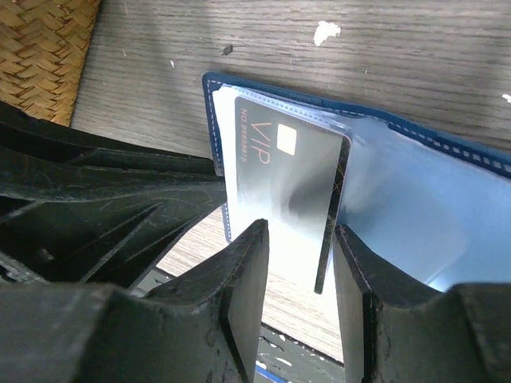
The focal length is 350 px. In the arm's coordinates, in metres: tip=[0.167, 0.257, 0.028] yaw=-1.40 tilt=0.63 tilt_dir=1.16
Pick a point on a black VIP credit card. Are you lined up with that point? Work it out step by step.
Black VIP credit card: pixel (291, 153)
Going straight down, the gripper lands at: (305, 226)
Offset right in the picture ≈ -0.005 m
Offset up in the picture ≈ 0.034 m
Picture right, in the arm's axes = (cos(yaw), sin(yaw)) = (cos(-1.40), sin(-1.40)) = (0.170, -0.985)
Picture up, in the arm's axes = (-sin(yaw), cos(yaw)) = (0.985, 0.170)
Move = offset right * picture right + offset up * picture up = -0.005 * (0.170, -0.985) + 0.034 * (0.985, 0.170) = (0.033, 0.011) m
New position = tip + move = (0.167, 0.257) + (0.033, 0.011) = (0.200, 0.268) m
Distance to move = sqrt(0.033^2 + 0.011^2) = 0.035 m
Lined up (within 0.02 m)? 0.035 >= 0.02, so no
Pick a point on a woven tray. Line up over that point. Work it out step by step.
Woven tray: pixel (29, 35)
Going straight down, the gripper lands at: (305, 226)
Offset right in the picture ≈ -0.122 m
Offset up in the picture ≈ 0.073 m
Picture right, in the arm's axes = (cos(yaw), sin(yaw)) = (cos(-1.40), sin(-1.40)) = (0.170, -0.985)
Picture up, in the arm's axes = (-sin(yaw), cos(yaw)) = (0.985, 0.170)
Move = offset right * picture right + offset up * picture up = -0.122 * (0.170, -0.985) + 0.073 * (0.985, 0.170) = (0.051, 0.133) m
New position = tip + move = (0.167, 0.257) + (0.051, 0.133) = (0.218, 0.390) m
Distance to move = sqrt(0.051^2 + 0.133^2) = 0.142 m
Lined up before the move (within 0.02 m)? 0.142 >= 0.02, so no
